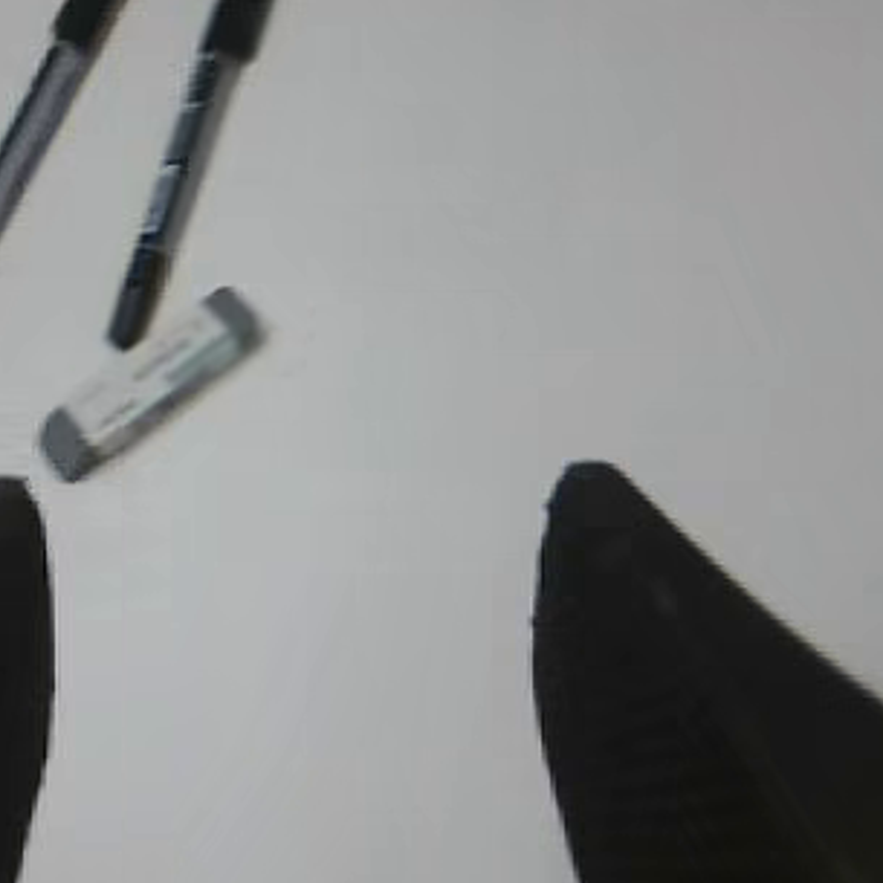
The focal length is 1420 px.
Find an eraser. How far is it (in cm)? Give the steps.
Location: (149, 383)
Edge pixels: (46, 459), (248, 308)
Size in pixels = √((248 − 46)² + (459 − 308)²) = 252 px
Real size ≈ 6.1 cm
Depth = focal length × real size / size in pixels = 1420 × 6.1 / 252 = 34.4 cm
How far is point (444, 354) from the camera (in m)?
0.345
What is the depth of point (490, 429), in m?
0.336
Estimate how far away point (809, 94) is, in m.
0.368
